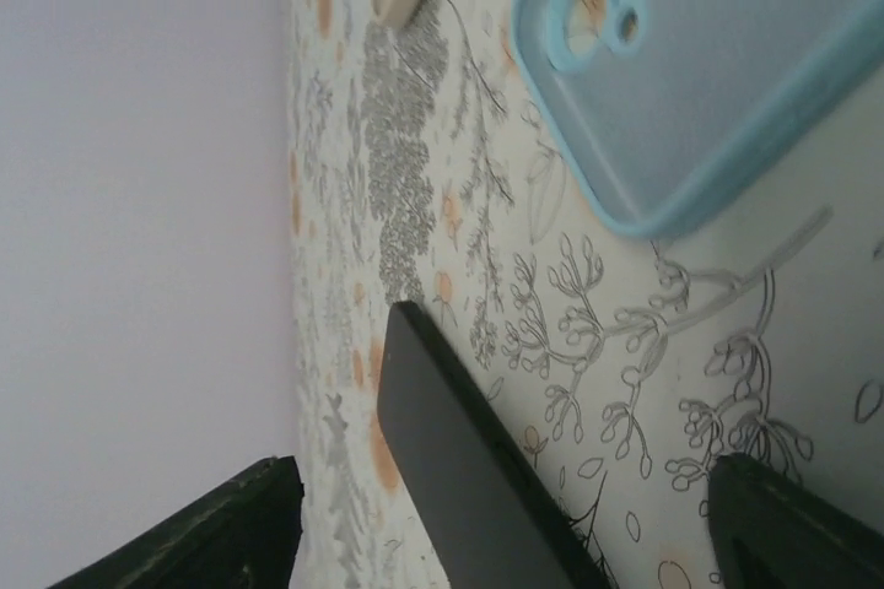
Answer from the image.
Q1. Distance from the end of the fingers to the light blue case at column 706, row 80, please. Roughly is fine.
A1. About 0.08 m from the light blue case at column 706, row 80.

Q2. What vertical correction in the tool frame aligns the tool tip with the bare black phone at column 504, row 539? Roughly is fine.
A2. The gripper's vertical error to the bare black phone at column 504, row 539, expressed in its own frame, is 0.06 m down.

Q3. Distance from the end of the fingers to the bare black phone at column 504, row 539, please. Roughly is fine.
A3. About 0.07 m from the bare black phone at column 504, row 539.

